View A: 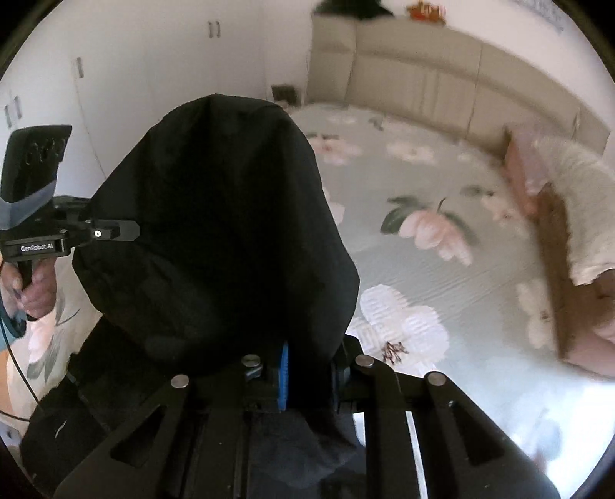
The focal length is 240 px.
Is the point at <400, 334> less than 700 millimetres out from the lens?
yes
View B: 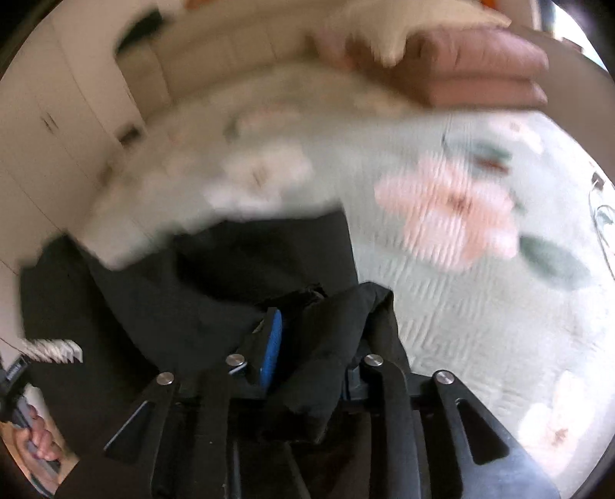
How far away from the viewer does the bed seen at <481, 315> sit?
190 millimetres
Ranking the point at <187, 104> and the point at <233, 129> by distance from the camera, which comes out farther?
the point at <187, 104>
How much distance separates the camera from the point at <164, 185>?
498 millimetres
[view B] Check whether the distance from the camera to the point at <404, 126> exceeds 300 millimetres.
yes
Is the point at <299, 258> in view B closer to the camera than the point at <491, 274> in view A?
yes
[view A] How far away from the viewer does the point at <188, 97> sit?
1086 millimetres
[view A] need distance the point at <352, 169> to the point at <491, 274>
459 millimetres
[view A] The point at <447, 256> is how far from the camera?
418 millimetres
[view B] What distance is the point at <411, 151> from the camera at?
353 millimetres
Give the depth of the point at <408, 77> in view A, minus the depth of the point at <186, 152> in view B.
305 millimetres
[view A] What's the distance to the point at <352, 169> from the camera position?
636 millimetres
